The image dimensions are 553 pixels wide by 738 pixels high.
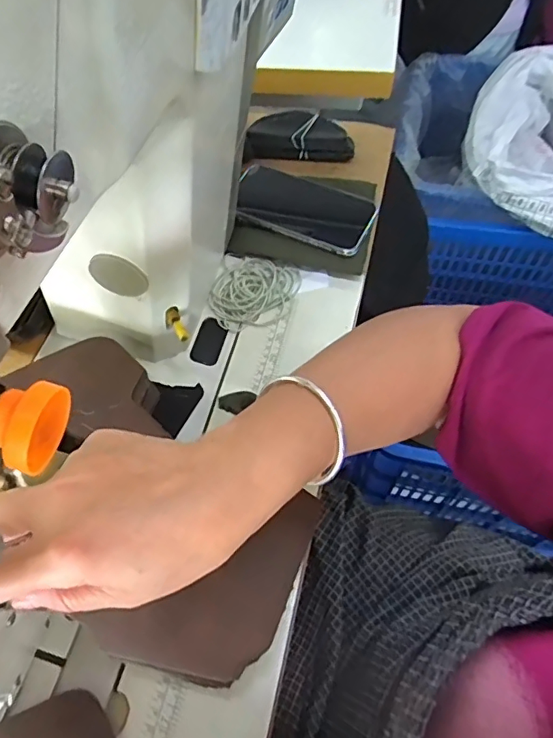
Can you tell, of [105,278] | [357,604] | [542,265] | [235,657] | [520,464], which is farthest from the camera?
[542,265]

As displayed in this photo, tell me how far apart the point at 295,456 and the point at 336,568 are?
0.345m

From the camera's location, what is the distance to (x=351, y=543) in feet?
1.923

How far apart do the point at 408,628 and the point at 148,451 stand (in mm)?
355

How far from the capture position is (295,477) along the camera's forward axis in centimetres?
26.7

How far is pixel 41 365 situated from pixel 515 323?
0.350 meters

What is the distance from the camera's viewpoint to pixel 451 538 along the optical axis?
59.6 cm

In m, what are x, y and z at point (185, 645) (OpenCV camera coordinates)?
(-0.061, 0.179, 0.350)

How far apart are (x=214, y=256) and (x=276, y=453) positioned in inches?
13.73

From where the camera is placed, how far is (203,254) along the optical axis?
22.10 inches

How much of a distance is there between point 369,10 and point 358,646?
91.4 cm

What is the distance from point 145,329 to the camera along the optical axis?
1.473 ft

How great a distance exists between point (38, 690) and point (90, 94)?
0.388 meters

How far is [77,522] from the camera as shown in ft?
0.733

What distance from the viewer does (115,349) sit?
43.6 centimetres

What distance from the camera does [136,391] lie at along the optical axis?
421mm

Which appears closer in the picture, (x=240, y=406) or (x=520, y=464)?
(x=520, y=464)

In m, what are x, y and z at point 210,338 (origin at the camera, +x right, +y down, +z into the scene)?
(-0.069, -0.032, 0.528)

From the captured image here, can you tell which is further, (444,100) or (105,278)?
(444,100)

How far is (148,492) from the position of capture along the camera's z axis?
24.0 cm

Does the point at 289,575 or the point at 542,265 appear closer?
the point at 289,575

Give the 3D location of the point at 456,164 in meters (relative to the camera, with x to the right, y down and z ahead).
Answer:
(0.411, -0.476, 1.225)

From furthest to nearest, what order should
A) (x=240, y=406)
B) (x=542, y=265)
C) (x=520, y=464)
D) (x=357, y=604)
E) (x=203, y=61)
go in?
(x=542, y=265)
(x=357, y=604)
(x=240, y=406)
(x=520, y=464)
(x=203, y=61)
